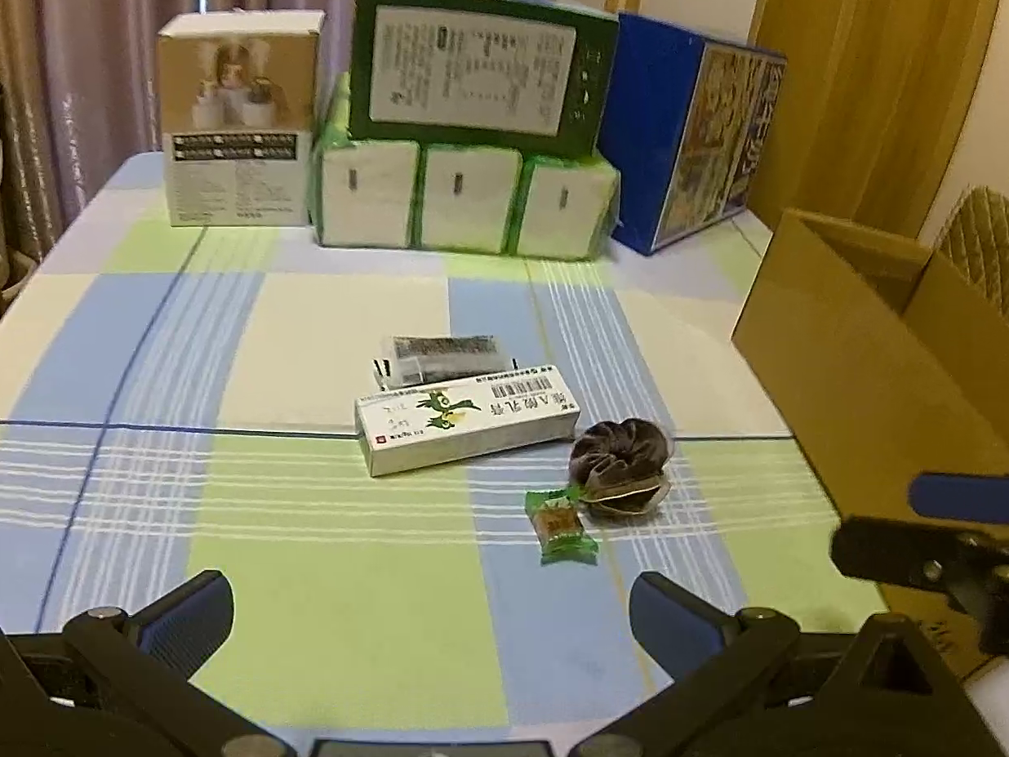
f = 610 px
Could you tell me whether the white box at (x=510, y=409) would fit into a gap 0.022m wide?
no
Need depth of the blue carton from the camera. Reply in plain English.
Close to 0.445m.
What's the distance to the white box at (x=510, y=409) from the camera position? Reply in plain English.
Roughly 0.348m.
